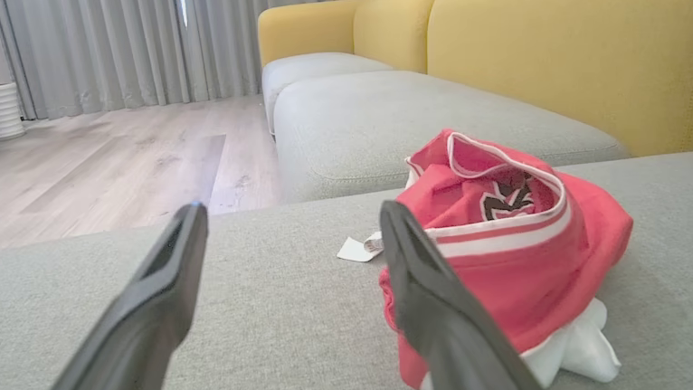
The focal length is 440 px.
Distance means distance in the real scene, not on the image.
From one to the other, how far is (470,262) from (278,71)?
79.55 inches

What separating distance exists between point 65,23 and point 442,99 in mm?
3415

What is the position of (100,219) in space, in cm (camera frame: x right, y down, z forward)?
(-83.4, 8.5, 141.9)

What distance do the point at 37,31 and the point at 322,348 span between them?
3.987m

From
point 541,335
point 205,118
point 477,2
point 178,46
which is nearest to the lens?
point 541,335

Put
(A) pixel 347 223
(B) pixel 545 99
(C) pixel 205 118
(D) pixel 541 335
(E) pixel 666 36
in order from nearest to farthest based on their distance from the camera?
1. (D) pixel 541 335
2. (A) pixel 347 223
3. (E) pixel 666 36
4. (B) pixel 545 99
5. (C) pixel 205 118

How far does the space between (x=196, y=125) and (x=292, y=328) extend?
2597mm

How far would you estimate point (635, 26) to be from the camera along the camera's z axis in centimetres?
80.1

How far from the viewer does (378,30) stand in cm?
225.6

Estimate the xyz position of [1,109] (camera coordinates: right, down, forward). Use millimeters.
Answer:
(-2256, -557, 2606)

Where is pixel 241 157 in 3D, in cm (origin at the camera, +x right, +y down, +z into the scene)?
(-48.2, -17.0, 198.8)

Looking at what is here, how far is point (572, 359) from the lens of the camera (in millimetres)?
252

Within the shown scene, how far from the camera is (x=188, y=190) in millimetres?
1618

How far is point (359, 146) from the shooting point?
2.564 feet

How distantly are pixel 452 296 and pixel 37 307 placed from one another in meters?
0.380

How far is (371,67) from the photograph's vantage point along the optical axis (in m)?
1.919

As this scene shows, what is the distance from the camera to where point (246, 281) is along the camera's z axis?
346mm

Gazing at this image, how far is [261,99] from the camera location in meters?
3.371

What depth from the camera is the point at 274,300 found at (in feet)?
1.053

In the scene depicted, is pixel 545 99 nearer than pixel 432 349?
No

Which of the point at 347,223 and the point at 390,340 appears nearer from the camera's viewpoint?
the point at 390,340

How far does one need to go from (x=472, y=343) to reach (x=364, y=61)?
2.163 metres

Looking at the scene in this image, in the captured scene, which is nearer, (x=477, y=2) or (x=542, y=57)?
(x=542, y=57)
